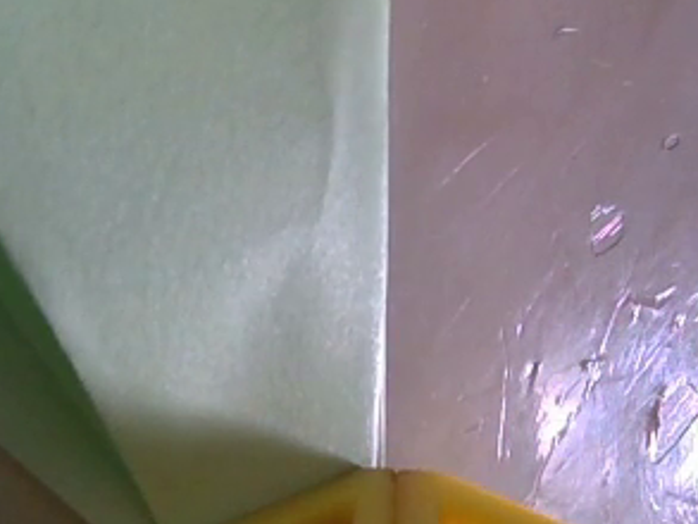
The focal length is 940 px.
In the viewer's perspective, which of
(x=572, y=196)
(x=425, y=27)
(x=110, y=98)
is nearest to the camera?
(x=110, y=98)

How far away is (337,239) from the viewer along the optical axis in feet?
0.27

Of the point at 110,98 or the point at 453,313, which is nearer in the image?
the point at 110,98

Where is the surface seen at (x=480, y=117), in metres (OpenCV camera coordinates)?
(0.013, -0.014, 0.092)

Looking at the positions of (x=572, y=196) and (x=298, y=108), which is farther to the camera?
(x=572, y=196)

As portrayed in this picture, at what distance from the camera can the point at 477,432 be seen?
4.23 inches

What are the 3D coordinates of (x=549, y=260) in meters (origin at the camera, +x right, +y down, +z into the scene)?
(0.023, 0.000, 0.108)

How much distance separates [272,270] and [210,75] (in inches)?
0.69

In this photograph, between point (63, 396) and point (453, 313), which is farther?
point (453, 313)

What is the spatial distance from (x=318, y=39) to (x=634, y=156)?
56 mm

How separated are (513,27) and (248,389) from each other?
44mm

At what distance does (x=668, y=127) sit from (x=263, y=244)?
0.219 feet

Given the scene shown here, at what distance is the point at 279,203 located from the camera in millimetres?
76

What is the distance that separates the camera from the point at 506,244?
0.333 feet

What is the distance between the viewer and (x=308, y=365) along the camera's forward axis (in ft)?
0.27

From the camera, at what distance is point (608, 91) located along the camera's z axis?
0.11 meters

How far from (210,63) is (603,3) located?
0.05 meters

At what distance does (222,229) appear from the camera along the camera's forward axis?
0.239ft

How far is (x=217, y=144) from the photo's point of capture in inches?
2.76

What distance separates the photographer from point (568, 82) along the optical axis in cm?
10.1

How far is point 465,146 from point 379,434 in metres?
0.03

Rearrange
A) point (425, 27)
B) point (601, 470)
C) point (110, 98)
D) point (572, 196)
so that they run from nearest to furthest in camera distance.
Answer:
point (110, 98) < point (425, 27) < point (572, 196) < point (601, 470)

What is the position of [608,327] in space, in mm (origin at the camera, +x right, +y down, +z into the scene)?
(34, 8, 122)
